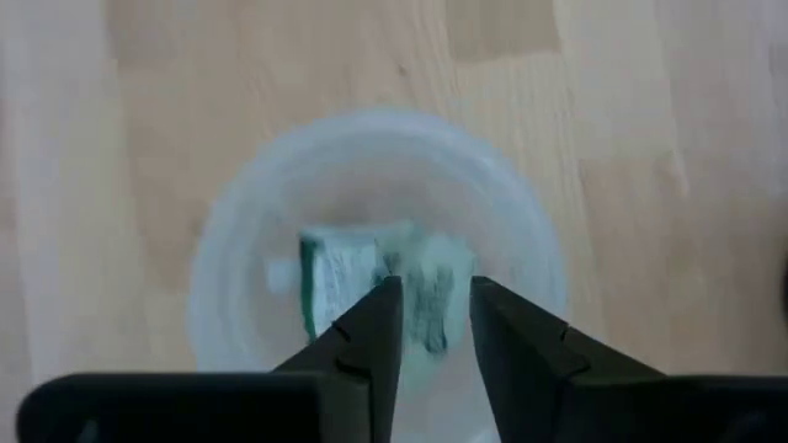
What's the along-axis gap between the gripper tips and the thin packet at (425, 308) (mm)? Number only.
35

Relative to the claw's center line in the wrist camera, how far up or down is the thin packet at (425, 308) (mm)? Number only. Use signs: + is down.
28

